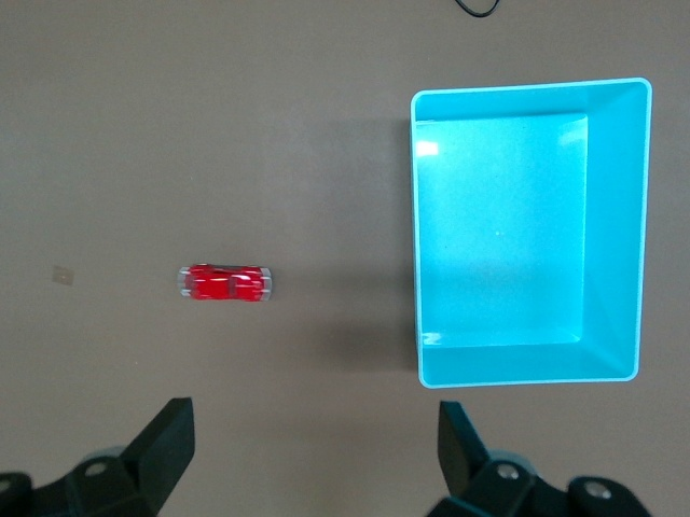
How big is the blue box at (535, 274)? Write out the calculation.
True span ≈ 31.9 cm
Edge pixels: (530, 85), (538, 383)
Span in the image = √((538 - 530)² + (383 - 85)²) = 298 px
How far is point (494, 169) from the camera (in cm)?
52.5
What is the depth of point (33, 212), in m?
0.558
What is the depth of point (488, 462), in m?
0.111
